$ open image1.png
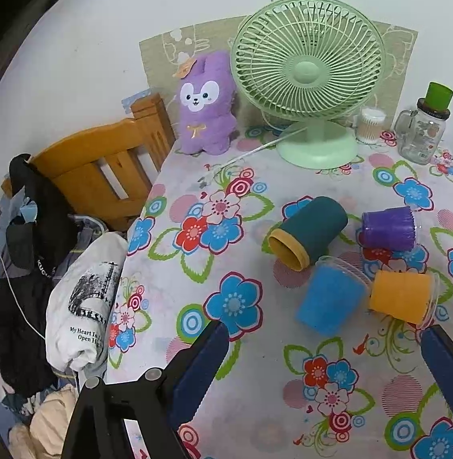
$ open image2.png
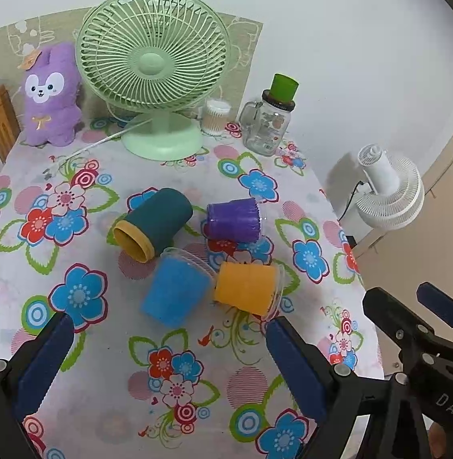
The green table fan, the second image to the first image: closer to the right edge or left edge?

Right edge.

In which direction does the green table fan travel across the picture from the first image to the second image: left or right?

Left.

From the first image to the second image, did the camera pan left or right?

Right.

